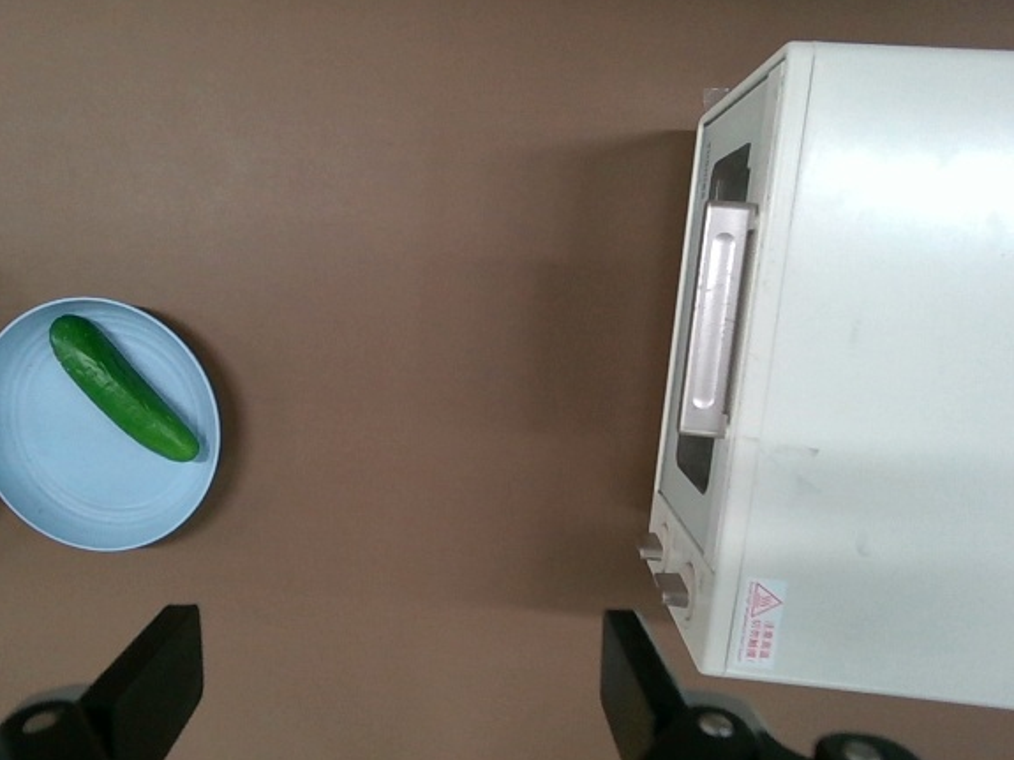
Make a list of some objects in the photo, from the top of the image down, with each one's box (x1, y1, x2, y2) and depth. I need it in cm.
- white toaster oven: [640, 42, 1014, 707], 37.7 cm
- green cucumber: [49, 314, 199, 462], 56.1 cm

